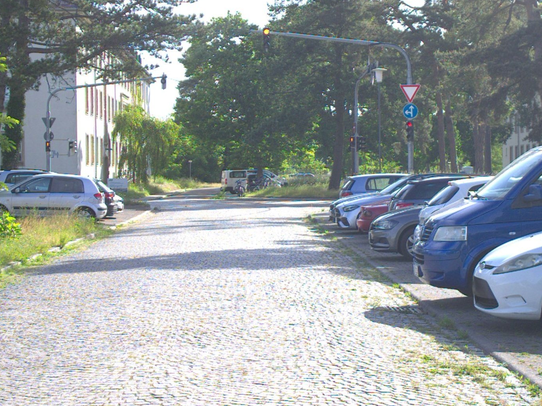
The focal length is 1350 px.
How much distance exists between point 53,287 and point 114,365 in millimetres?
7730

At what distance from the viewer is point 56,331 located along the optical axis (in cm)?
1327

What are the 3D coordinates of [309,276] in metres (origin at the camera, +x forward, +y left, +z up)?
(20.15, -0.57, -1.09)

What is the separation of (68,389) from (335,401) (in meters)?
1.97

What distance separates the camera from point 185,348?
466 inches

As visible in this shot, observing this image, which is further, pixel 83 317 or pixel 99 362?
pixel 83 317

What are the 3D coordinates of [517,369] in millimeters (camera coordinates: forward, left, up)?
(11250, -2041, -1371)

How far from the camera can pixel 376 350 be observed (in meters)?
12.1

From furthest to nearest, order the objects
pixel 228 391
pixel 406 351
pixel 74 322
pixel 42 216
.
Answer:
pixel 42 216 > pixel 74 322 > pixel 406 351 > pixel 228 391

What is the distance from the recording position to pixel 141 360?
1114 centimetres

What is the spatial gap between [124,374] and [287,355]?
192 cm

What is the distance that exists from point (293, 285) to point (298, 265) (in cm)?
421

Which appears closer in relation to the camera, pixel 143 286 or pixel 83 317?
pixel 83 317

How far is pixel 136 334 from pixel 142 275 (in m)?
7.40

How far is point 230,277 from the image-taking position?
63.8 feet

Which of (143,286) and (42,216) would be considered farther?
(42,216)

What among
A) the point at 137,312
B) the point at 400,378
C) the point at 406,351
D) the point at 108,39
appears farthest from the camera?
the point at 108,39

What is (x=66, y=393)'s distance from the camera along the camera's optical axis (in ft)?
30.6

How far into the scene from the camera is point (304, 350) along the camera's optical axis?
1195cm

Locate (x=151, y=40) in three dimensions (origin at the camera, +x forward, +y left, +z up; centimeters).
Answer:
(5716, 505, 686)

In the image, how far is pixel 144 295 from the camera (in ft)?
55.1

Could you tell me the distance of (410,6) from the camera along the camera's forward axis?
256 feet

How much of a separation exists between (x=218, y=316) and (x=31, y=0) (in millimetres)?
42982
